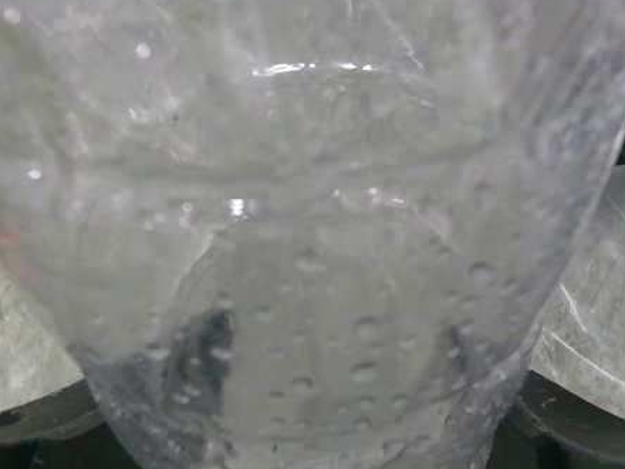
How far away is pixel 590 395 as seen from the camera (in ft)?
1.06

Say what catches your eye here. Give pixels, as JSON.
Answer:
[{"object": "clear bottle", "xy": [318, 270]}]

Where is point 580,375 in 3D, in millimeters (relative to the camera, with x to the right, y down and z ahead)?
(166, 88, 328)

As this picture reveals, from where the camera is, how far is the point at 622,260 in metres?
0.36

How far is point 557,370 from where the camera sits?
0.33 metres

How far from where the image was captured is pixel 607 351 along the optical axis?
1.103 ft

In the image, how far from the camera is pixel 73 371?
312 mm

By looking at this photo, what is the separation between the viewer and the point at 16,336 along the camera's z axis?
0.32 meters

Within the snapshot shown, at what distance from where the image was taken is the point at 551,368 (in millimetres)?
329

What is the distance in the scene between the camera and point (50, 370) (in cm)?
31.2
